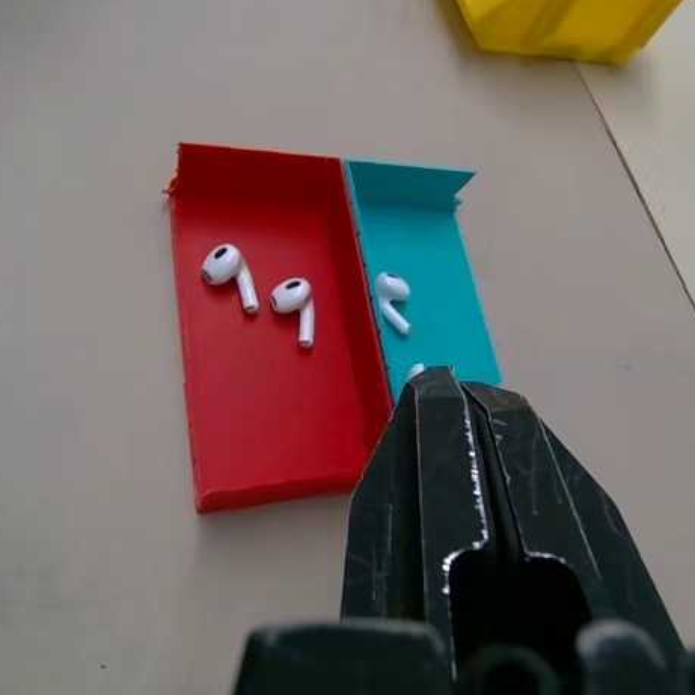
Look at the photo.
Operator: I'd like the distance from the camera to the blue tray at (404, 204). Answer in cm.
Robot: 31.4
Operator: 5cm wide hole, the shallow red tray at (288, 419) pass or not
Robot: No
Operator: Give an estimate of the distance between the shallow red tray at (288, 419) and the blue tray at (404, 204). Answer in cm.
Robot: 13.6
